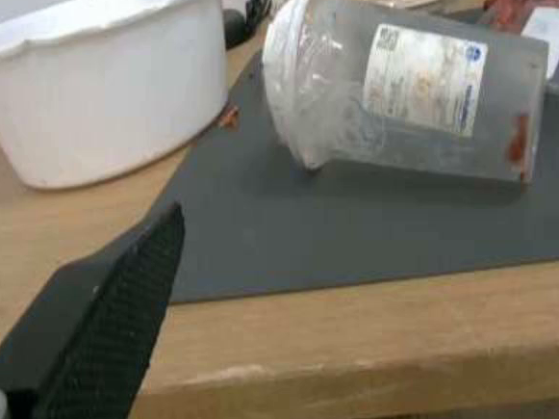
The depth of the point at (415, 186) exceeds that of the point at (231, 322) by 0.043 m.
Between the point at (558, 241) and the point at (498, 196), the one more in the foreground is the point at (558, 241).
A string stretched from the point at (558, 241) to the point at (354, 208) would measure 0.107 m.
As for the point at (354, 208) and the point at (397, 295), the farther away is the point at (354, 208).
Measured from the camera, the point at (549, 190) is 0.234 m away.
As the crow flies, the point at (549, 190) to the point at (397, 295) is 0.099 m.
